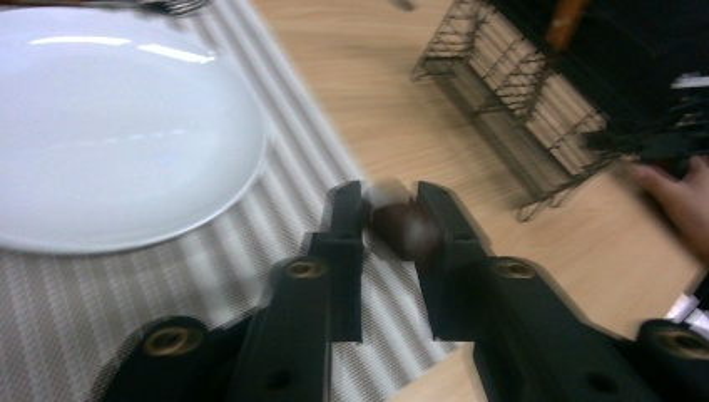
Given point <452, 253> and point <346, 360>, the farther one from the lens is point <346, 360>.
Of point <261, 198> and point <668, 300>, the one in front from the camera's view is point <261, 198>.
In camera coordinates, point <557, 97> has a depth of 0.560m.
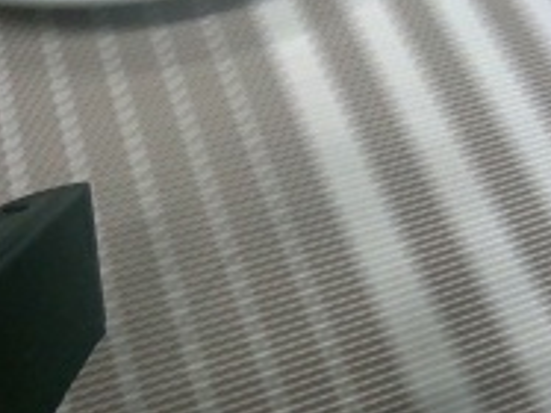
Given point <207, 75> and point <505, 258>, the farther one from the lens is point <207, 75>.
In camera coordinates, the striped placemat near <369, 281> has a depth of 0.134m.
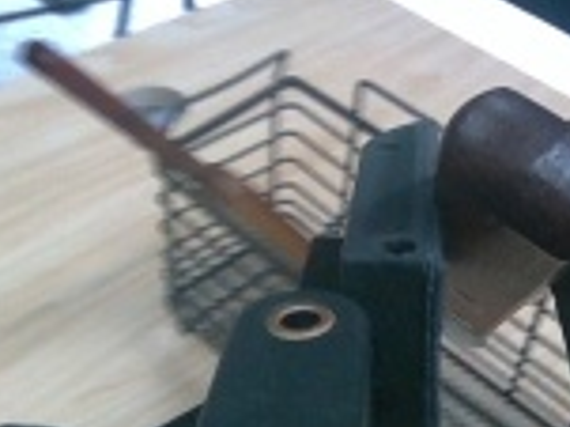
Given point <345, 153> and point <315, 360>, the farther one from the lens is point <345, 153>.
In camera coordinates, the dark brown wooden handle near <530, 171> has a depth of 0.079m.
